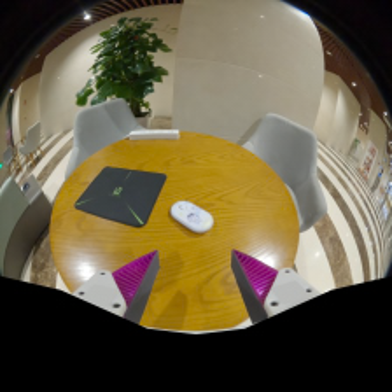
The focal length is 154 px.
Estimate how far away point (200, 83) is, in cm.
85.9
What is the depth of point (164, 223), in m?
0.351
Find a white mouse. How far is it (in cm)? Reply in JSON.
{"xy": [193, 216], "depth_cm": 34.3}
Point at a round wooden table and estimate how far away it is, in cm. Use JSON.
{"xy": [228, 176], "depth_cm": 50.3}
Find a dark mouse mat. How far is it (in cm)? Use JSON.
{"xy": [122, 192], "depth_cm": 40.6}
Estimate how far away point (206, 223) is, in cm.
33.3
